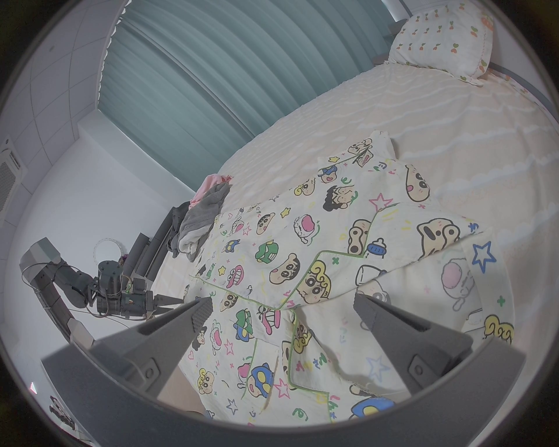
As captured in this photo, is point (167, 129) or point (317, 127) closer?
point (317, 127)

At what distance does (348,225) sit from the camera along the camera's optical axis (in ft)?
0.54

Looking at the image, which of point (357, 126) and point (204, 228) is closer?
point (357, 126)

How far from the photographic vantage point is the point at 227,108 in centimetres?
124.5

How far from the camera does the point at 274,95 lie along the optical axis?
1.10 meters

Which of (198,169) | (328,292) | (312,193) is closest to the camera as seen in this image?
(328,292)

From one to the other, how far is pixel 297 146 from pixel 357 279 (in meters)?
0.43

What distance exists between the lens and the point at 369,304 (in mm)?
71

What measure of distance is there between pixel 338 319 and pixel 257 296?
0.383ft

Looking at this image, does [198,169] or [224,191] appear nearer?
[224,191]

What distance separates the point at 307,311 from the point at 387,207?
14.9cm

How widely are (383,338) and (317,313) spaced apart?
10.4cm

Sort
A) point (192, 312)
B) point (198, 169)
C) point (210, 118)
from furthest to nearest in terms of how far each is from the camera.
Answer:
point (198, 169), point (210, 118), point (192, 312)

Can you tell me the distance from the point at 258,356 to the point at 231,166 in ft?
3.83

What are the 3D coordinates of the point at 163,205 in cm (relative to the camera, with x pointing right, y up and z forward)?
(-194.0, 30.2, 212.9)

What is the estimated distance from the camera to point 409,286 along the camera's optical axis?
0.336 feet

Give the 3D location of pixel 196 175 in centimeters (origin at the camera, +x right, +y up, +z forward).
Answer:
(-132.0, 76.8, 214.8)

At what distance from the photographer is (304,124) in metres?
0.57

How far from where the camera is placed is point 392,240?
4.81 inches

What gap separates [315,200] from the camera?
243 mm

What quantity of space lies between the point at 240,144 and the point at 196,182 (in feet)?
3.81

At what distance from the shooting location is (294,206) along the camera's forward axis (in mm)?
274

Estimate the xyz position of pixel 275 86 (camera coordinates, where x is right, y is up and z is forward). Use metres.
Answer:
(-0.036, 1.201, 1.030)
